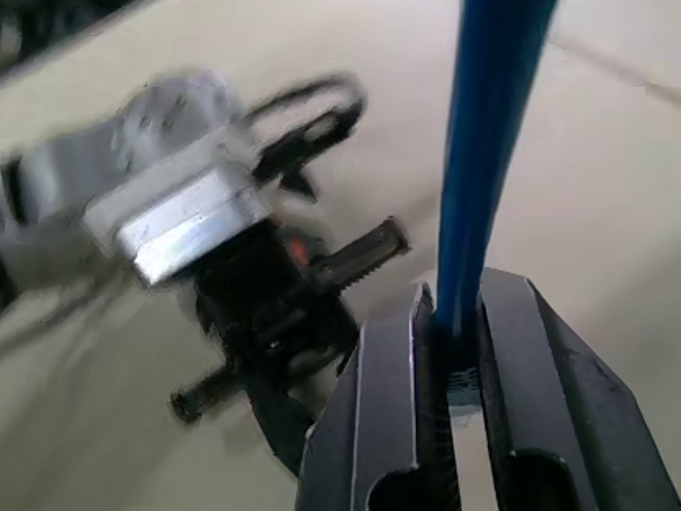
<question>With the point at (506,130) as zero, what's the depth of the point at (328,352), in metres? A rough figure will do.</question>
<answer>0.18 m, approximately.</answer>
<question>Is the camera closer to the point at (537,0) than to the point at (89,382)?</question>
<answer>yep</answer>
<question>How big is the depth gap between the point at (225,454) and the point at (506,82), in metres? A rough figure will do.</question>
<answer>About 0.21 m.</answer>
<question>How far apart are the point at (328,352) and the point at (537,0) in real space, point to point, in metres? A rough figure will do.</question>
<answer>roughly 0.20 m</answer>
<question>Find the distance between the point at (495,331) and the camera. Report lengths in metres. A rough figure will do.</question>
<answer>About 0.07 m.</answer>
